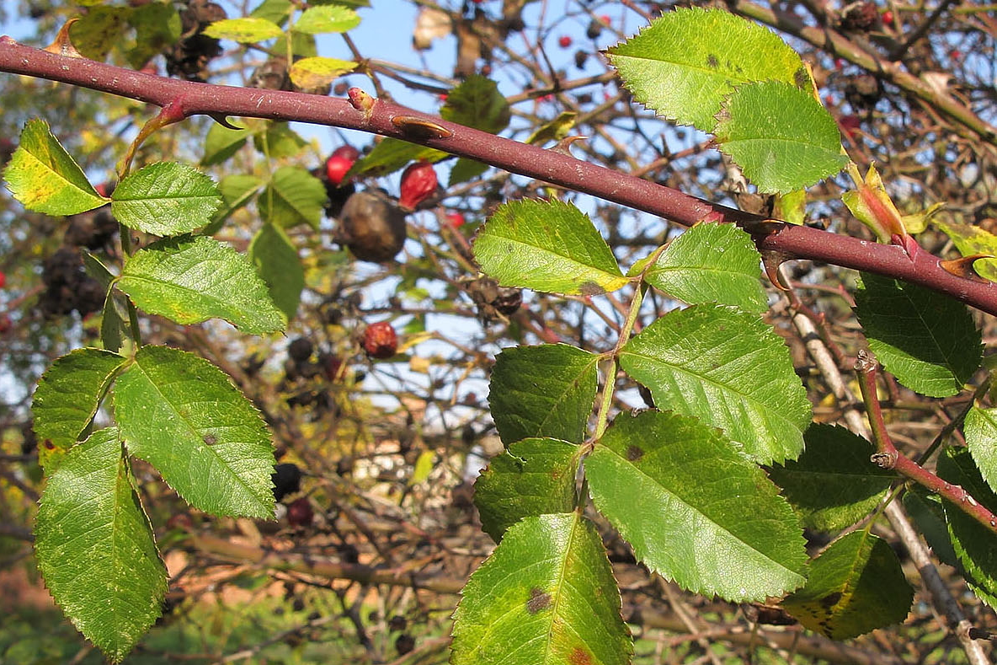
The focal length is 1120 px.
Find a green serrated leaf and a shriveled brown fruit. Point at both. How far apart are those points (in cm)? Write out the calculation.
Green serrated leaf: pixel (541, 641), depth ≈ 15.1 cm
Shriveled brown fruit: pixel (371, 226), depth ≈ 27.1 cm
Gap in the image plane ≈ 8.2 cm
Depth gap = 27.1 - 15.1 = 12.0 cm
Distance = √(gap in the image plane² + depth gap²) = √(8.2² + 12.0²) = 14.5 cm
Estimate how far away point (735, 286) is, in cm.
15.9
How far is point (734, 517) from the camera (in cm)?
15.1
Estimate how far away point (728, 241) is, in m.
0.16
